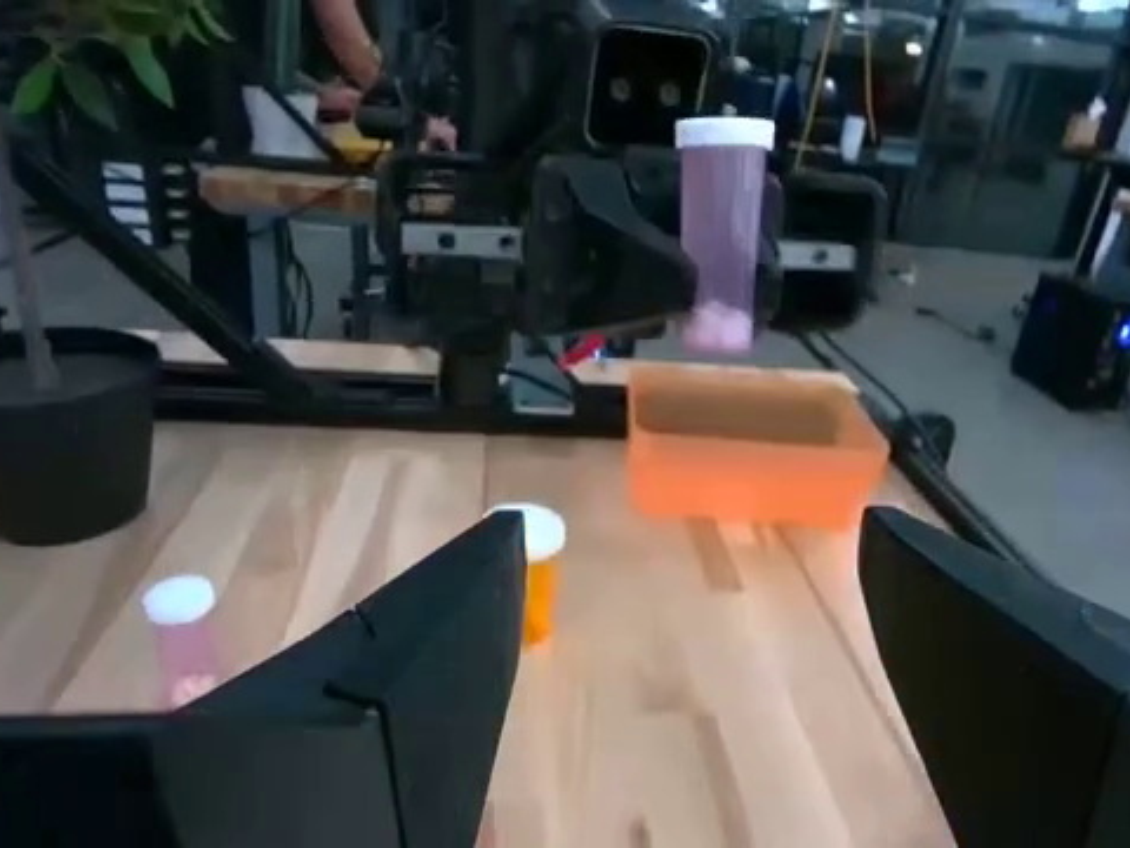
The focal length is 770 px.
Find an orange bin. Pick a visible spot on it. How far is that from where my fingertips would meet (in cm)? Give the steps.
Where the fingertips would meet: at (712, 547), depth ≈ 10.9 cm
Orange bin: at (754, 444), depth ≈ 51.6 cm
Ahead = object depth − fingertip depth = 51.6 − 10.9 = 40.7 cm
Right of the fingertips ≈ 6.8 cm
Down from the fingertips ≈ 0.0 cm
Straight-line distance = √(ahead² + right² + down²) = √(40.7² + 6.8² + 0.0²) = 41.3 cm
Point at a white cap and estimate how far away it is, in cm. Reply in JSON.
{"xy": [180, 599], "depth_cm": 33.1}
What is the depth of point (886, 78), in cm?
467.3
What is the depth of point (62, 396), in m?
0.407
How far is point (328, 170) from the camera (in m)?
1.539
